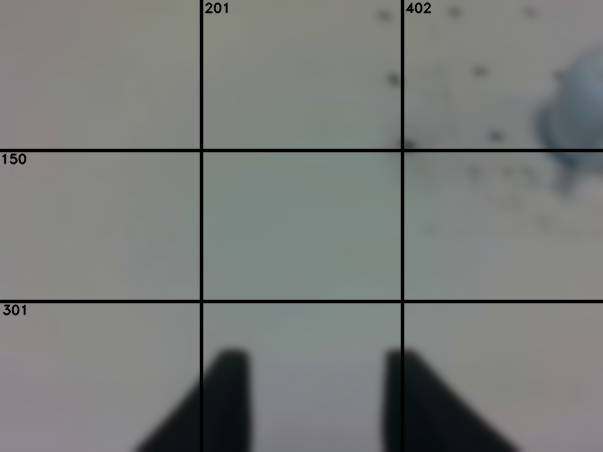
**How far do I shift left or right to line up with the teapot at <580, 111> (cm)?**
right 18.4

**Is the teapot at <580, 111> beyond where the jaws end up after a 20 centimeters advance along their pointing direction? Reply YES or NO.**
YES

